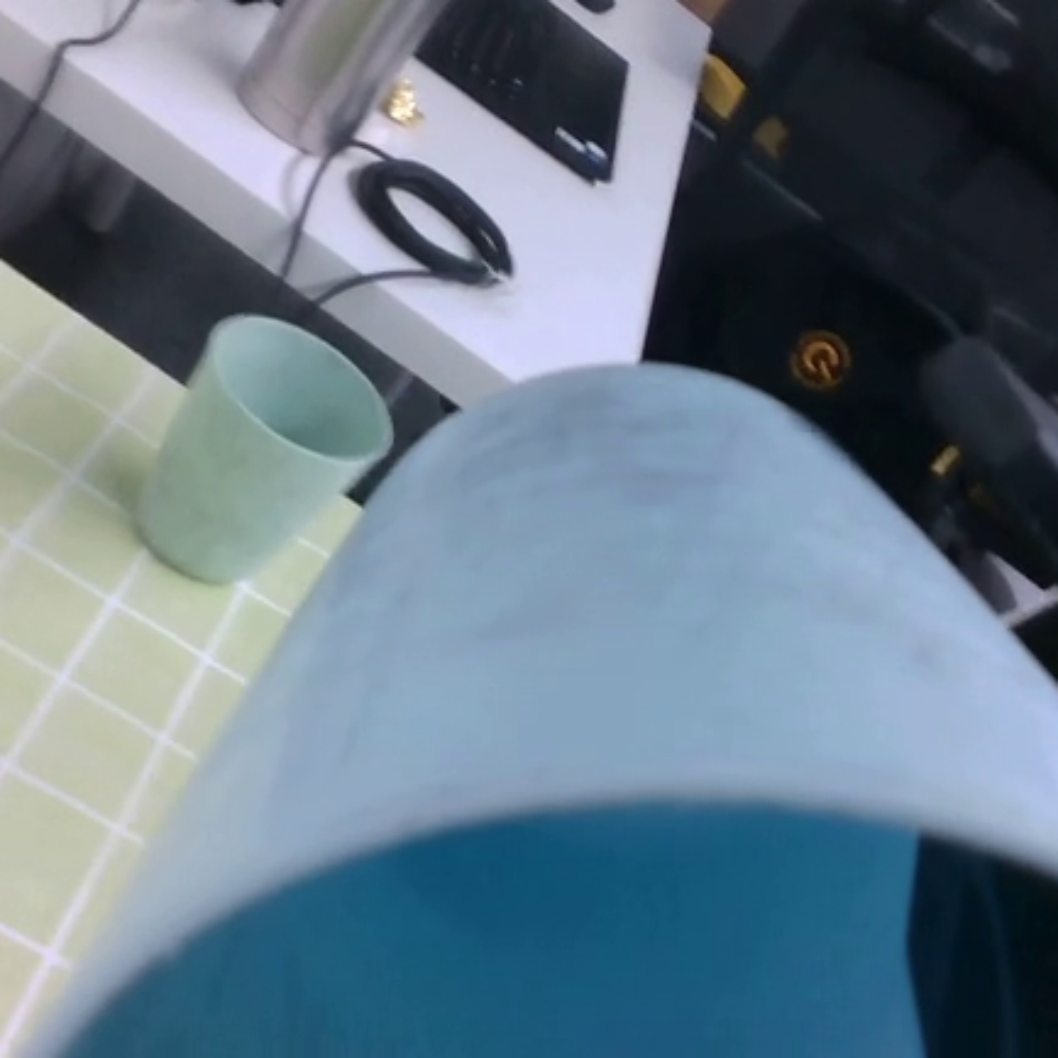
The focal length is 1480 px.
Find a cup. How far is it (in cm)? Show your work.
Pixel: (252, 494)
Opposite edges: (215, 582), (322, 343)
Apparent size = √((322 - 215)² + (582 - 343)²) = 262 px
Physical size ≈ 11.5 cm
Depth = focal length × physical size / apparent size = 1480 × 11.5 / 262 = 65.0 cm
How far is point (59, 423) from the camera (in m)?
0.666
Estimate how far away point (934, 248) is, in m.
2.262
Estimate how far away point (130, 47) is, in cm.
102.6
